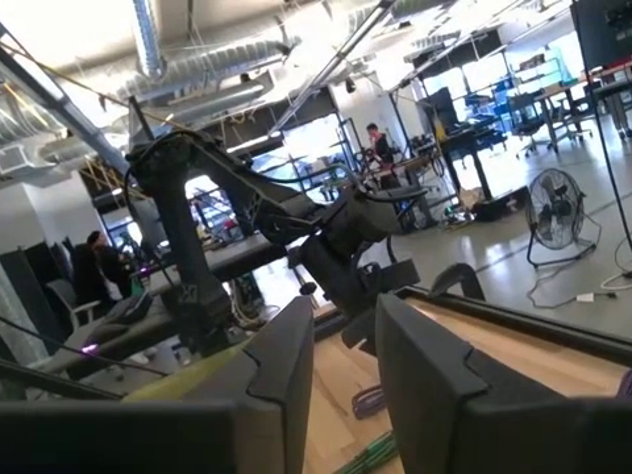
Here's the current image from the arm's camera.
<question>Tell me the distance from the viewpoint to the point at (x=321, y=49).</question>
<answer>Roughly 5.136 metres from the viewpoint.</answer>
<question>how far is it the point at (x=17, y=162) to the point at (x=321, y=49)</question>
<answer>Approximately 3.657 metres.</answer>
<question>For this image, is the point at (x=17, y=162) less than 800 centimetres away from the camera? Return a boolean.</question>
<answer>True</answer>
